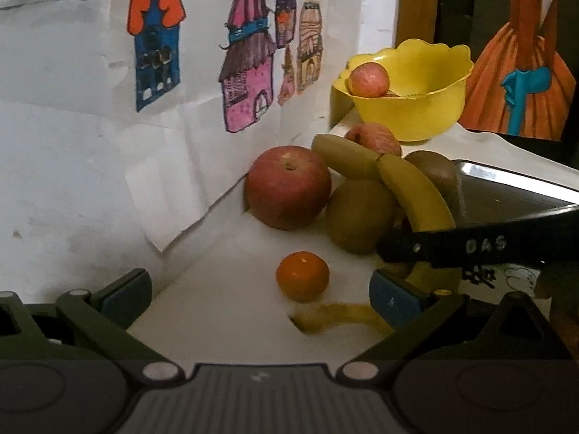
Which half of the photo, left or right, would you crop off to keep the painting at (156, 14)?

Right

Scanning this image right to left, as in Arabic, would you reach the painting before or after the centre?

After

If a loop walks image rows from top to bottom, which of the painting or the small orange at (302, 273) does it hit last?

The small orange

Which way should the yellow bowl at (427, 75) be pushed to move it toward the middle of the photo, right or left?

Left

